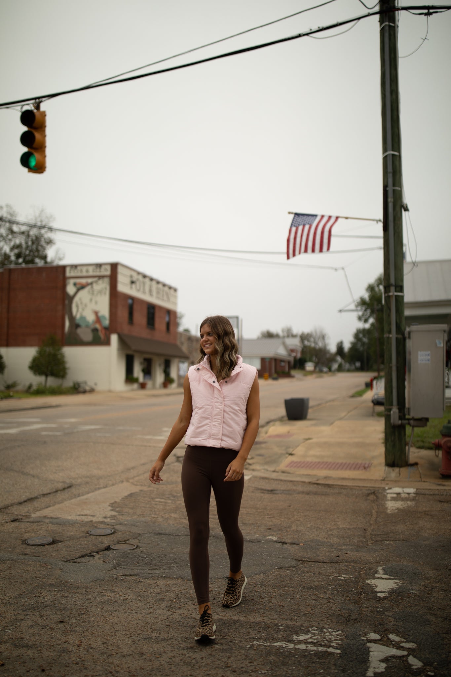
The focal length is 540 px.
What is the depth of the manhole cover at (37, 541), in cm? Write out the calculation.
Endpoints: (25, 542), (52, 539)
True span ≈ 26.5 cm
Span in pixels = √((52 - 25)² + (542 - 539)²) = 27 px
Distance = focal length · true span / span in pixels = 540 · 26.5 / 27 = 530.0 cm
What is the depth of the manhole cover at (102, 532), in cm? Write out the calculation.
Endpoints: (88, 531), (114, 531)
True span ≈ 27.2 cm
Span in pixels = 114 - 88 = 26 px
Distance = focal length · true span / span in pixels = 540 · 27.2 / 26 = 564.9 cm
